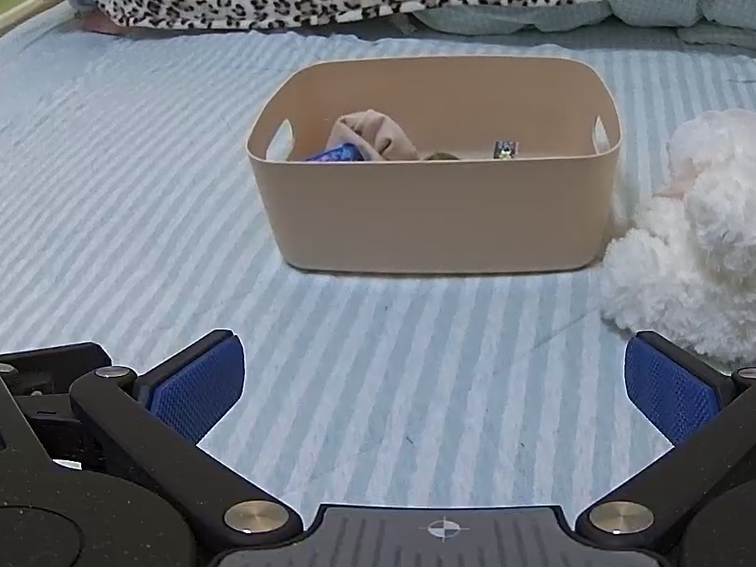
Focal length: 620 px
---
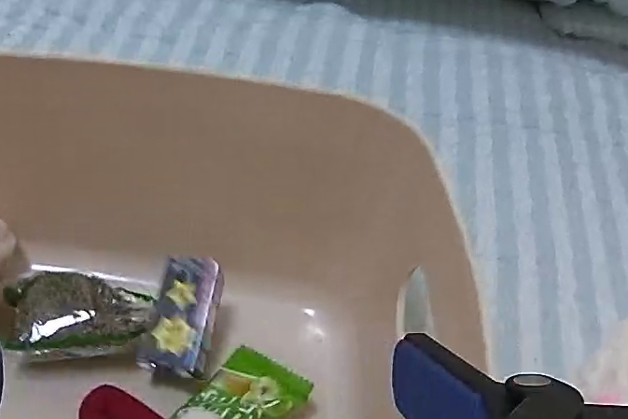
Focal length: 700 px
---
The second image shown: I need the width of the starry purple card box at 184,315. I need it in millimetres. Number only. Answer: 27
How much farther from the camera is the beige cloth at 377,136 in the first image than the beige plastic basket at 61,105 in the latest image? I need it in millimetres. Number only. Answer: 278
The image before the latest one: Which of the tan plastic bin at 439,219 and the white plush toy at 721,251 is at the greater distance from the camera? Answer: tan plastic bin
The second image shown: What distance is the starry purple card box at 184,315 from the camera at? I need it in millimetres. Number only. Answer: 296
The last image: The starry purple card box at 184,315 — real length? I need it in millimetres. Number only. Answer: 56
